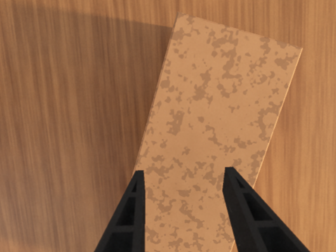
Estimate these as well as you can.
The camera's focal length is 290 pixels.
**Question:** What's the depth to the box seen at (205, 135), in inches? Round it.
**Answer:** The box seen at (205, 135) sits about 5 in away.

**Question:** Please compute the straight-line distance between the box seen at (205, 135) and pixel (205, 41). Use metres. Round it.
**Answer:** About 0.04 m apart.

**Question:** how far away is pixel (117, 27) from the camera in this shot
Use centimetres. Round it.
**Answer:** Maybe 16 cm.

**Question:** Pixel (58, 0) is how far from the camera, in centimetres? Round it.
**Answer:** Roughly 16 cm from the viewpoint.

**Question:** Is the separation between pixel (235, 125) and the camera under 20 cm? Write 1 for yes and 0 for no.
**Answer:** 1

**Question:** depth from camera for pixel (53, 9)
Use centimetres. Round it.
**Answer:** Depth: 16 cm.

